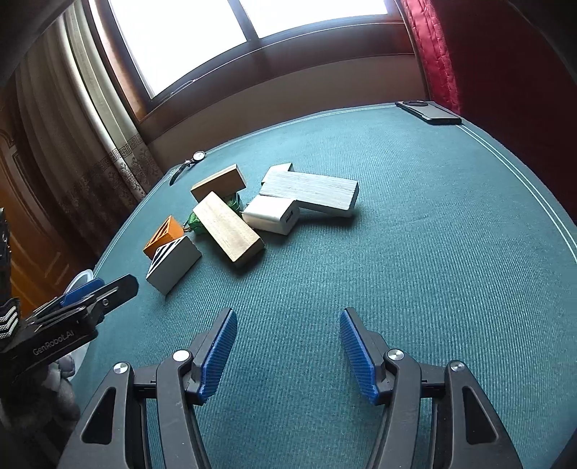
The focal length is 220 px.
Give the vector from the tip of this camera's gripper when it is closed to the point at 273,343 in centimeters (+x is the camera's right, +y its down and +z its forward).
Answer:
(-1.2, 2.1, 0.4)

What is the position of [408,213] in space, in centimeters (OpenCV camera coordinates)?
(9.9, -3.3, 16.6)

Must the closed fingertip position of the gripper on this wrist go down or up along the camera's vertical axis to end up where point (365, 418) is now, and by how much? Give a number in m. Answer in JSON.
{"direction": "down", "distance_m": 0.048}

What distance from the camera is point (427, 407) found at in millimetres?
77

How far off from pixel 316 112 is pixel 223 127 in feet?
1.053

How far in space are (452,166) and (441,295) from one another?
17.0 cm

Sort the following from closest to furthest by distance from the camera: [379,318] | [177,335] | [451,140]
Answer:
[379,318] → [177,335] → [451,140]

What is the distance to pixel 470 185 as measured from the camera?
6.32 inches

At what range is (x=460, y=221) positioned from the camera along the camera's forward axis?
141 mm

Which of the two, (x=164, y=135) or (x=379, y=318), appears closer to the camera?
(x=379, y=318)

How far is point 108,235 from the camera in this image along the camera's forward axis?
81.3cm

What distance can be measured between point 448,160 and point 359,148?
0.121 metres

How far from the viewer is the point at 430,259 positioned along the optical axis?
0.433 ft

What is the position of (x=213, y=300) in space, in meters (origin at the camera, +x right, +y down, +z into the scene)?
(-0.063, 0.039, 0.173)

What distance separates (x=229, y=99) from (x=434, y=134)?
0.625 metres

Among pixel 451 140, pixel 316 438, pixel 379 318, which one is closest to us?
pixel 316 438

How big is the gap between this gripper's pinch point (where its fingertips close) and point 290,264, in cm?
5.1

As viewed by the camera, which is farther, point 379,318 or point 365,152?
point 365,152

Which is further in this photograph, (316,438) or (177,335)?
(177,335)

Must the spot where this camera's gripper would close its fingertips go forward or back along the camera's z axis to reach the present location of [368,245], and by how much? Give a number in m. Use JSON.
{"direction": "forward", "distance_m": 0.030}

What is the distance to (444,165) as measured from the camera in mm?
192

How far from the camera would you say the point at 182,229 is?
264 mm

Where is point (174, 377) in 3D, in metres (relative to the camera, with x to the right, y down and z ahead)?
(-0.041, 0.044, 0.062)

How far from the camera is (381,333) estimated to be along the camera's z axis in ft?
0.376

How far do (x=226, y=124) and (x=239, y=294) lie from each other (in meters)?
0.700

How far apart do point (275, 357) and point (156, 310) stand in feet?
0.457

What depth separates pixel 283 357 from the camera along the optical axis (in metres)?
0.125
